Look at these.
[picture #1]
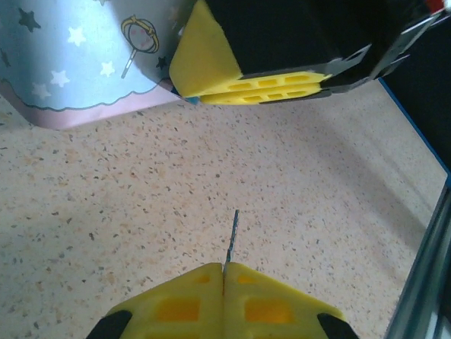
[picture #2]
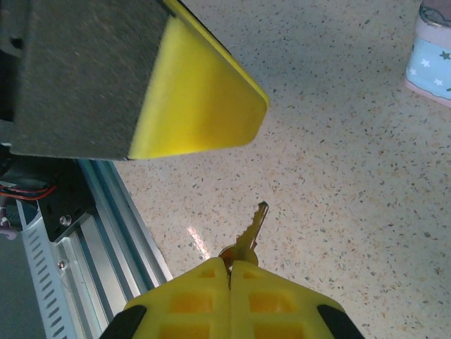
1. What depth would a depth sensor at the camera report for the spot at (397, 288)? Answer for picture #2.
19.2 centimetres
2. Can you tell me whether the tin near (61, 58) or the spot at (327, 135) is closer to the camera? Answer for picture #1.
The tin near (61, 58)
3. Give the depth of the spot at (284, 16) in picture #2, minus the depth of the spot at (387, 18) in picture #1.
20.8 centimetres
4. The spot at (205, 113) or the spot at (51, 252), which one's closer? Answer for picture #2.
The spot at (205, 113)
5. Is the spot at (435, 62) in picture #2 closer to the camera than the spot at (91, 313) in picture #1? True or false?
False
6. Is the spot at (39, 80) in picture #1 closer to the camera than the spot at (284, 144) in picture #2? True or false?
True
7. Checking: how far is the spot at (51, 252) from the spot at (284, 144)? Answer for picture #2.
30.6 centimetres
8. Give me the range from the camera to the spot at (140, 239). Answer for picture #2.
29.1 centimetres
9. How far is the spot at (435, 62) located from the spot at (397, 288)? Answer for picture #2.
15.7 centimetres
